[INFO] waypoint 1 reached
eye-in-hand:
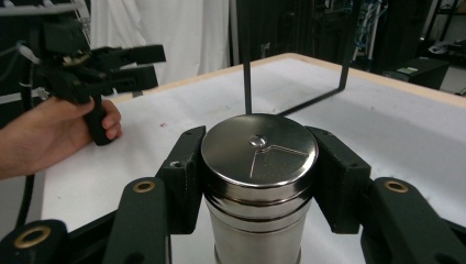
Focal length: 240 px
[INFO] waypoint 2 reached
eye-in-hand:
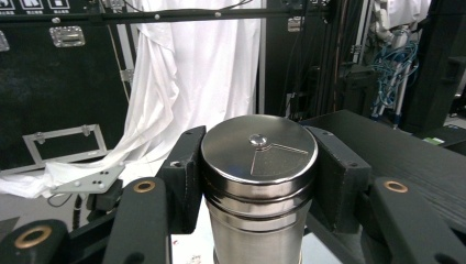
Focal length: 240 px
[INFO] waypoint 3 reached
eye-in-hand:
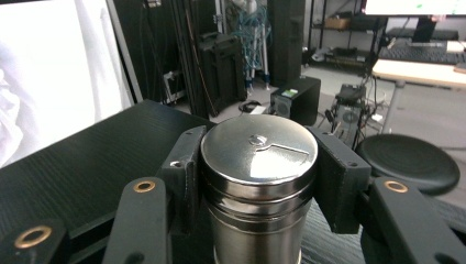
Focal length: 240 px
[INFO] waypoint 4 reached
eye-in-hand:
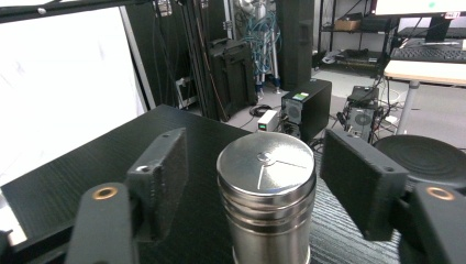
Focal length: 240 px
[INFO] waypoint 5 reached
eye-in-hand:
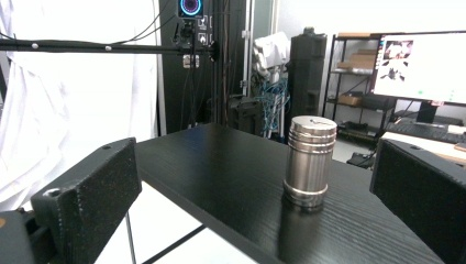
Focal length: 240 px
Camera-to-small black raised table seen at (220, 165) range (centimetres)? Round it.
Somewhere near 30 cm.
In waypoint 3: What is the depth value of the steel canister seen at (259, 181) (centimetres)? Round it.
7 cm, roughly.
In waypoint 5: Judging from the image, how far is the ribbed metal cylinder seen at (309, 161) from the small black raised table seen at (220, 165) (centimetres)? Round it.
That's roughly 13 cm.
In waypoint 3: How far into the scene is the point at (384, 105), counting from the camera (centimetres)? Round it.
It's 202 cm away.
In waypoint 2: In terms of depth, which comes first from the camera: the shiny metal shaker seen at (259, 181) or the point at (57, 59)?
The shiny metal shaker seen at (259, 181), by the look of it.
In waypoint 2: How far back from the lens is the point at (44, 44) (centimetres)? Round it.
Looks like 139 cm.
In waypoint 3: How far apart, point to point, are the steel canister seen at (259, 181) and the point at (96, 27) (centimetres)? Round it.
Straight line: 176 cm.
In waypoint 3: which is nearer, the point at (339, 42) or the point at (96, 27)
The point at (96, 27).
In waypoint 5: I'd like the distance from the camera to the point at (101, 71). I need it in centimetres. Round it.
Maybe 160 cm.
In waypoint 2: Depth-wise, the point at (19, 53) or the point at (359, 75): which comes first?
Pretty sure it's the point at (19, 53).
